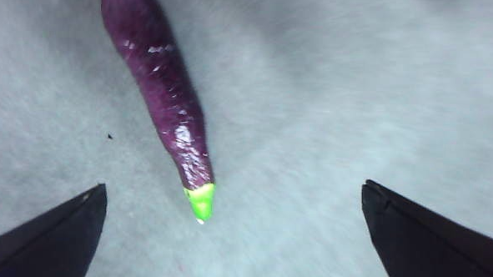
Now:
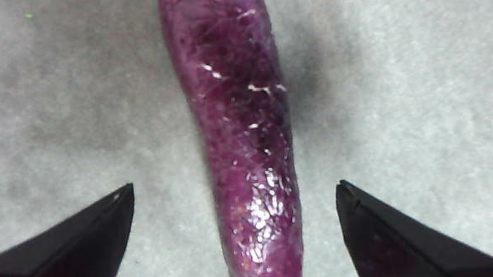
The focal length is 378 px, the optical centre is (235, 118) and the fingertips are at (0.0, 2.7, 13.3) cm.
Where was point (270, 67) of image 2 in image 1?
[160, 38]
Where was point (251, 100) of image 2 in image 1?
[151, 57]
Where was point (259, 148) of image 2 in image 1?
[162, 79]
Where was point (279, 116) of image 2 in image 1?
[170, 61]
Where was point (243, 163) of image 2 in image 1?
[155, 87]
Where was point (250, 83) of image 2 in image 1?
[150, 47]
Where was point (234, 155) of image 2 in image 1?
[150, 84]
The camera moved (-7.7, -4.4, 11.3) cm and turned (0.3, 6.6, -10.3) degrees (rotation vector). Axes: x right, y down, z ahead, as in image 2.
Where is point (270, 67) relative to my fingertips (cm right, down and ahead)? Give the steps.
In image 1: (160, 38)
Lens distortion: small
Without the rotation = (160, 38) rotated by (-0.3, -6.6, 10.3) degrees = (130, 21)
Parallax in x = 130 - 270 = -140 px
Pixels from centre = 130 - 235 = -105 px
Depth = (focal length × move right - pixels from centre × move ahead) / parallax = (378 × (-7.7) - (-105) × 11.3) / (-140) = (-2910.6 - (-1186.5)) / (-140) = -1724.1 / (-140) = 12.3 cm
Right of the camera = (x - centre x) × depth / focal length = (270 - 235) × 12.3 / 378 = 1.1 cm
Down from the camera = (y - centre y) × depth / focal length = (67 - 118) × 12.3 / 378 = -1.7 cm
Offset = (right, down, depth) - fingertips = (1.1, -1.7, 12.3) - (0.0, 2.7, 13.3) = (1.1, -4.4, -1.0) cm
Would the fingertips close on that exact spot? no
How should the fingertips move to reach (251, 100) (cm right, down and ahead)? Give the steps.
In image 1: (151, 57)
Lens distortion: small
Without the rotation = (151, 57) rotated by (-0.3, -6.6, 10.3) degrees = (117, 39)
Parallax in x = 117 - 251 = -134 px
Pixels from centre = 117 - 235 = -118 px
Depth = (focal length × move right - pixels from centre × move ahead) / parallax = (378 × (-7.7) - (-118) × 11.3) / (-134) = (-2910.6 - (-1333.4)) / (-134) = -1577.2 / (-134) = 11.8 cm
Right of the camera = (x - centre x) × depth / focal length = (251 - 235) × 11.8 / 378 = 0.5 cm
Down from the camera = (y - centre y) × depth / focal length = (100 - 118) × 11.8 / 378 = -0.6 cm
Offset = (right, down, depth) - fingertips = (0.5, -0.6, 11.8) - (0.0, 2.7, 13.3) = (0.5, -3.3, -1.5) cm
Would the fingertips close on that exact spot? no
